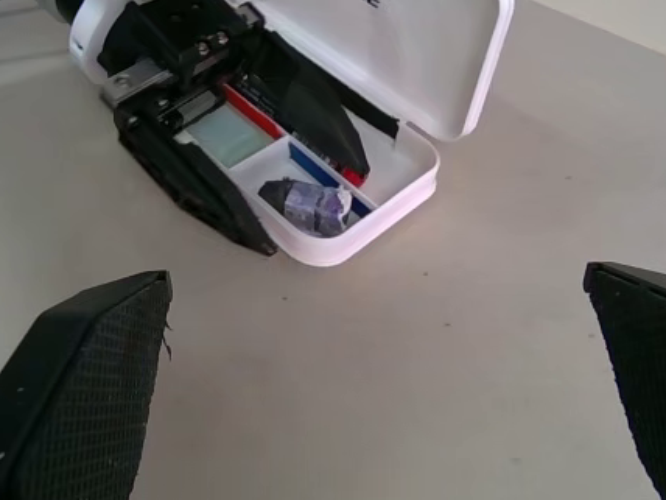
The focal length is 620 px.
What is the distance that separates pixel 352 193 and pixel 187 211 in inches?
2.95

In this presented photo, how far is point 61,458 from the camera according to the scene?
0.06 meters

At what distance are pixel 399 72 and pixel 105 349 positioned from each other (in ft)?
0.83

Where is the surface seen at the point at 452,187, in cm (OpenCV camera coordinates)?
(5.9, -3.1, 30.1)

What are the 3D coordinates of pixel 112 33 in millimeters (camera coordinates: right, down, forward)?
(-92, -91, 253)

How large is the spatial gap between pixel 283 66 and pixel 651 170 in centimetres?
19.5

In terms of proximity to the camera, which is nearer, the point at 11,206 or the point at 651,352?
the point at 651,352

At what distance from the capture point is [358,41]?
0.31 metres

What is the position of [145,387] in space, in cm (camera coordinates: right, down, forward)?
(-2.8, 2.0, 9.1)

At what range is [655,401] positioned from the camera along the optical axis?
0.273 ft

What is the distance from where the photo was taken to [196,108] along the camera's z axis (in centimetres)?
29.1

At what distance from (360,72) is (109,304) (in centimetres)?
26.0

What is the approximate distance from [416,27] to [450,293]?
0.12m

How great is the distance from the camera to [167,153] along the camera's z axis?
10.55 inches

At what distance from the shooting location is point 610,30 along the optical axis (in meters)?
0.39

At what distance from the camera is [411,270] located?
27.2cm

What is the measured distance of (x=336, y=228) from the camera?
0.887 feet

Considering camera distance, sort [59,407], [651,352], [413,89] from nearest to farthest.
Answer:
[59,407], [651,352], [413,89]

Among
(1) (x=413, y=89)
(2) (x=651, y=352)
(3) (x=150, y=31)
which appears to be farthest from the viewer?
(1) (x=413, y=89)

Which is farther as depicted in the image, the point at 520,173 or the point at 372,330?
the point at 520,173

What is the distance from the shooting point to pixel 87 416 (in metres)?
0.07

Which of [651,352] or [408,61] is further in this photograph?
[408,61]

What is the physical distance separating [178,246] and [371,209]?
87mm
